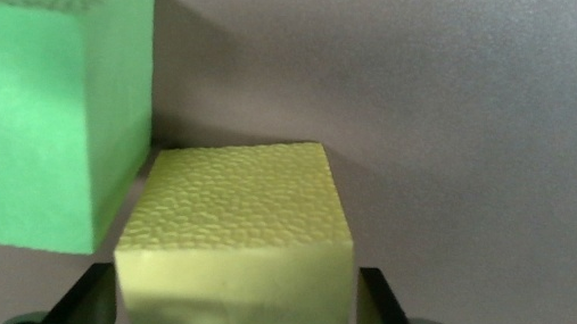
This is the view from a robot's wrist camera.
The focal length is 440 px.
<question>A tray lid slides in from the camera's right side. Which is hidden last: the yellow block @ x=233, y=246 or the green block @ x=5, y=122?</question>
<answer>the green block</answer>
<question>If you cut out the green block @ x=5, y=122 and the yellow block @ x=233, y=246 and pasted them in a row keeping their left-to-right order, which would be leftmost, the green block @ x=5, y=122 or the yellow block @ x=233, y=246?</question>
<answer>the green block</answer>
